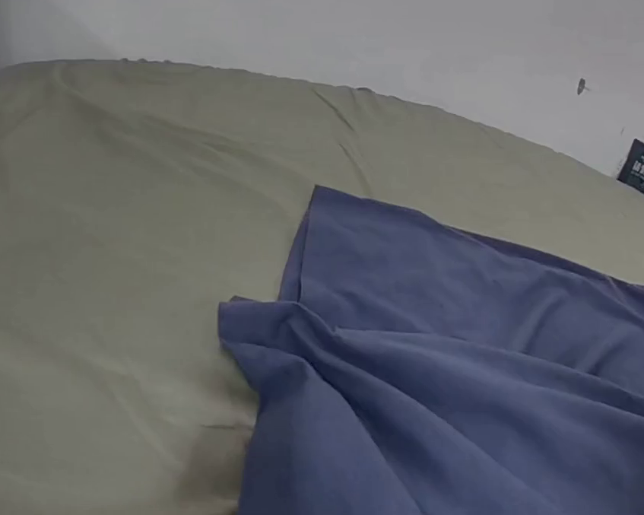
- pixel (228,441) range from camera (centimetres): 18
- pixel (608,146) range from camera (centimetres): 105
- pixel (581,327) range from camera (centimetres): 32
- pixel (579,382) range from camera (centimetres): 25
